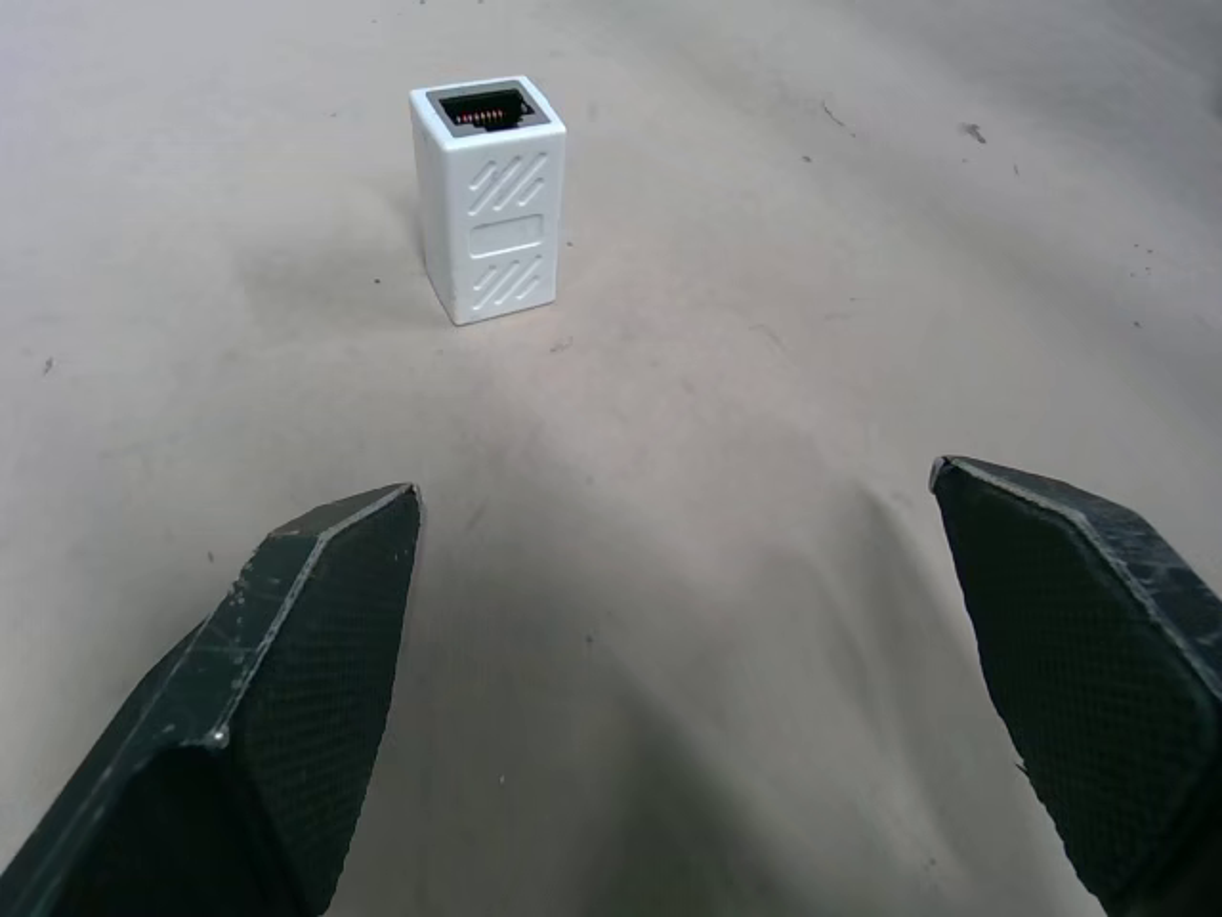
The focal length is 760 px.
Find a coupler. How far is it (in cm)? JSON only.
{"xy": [489, 197], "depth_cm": 12.0}
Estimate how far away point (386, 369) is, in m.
0.128
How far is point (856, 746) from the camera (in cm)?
9.6
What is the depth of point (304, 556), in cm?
7.0
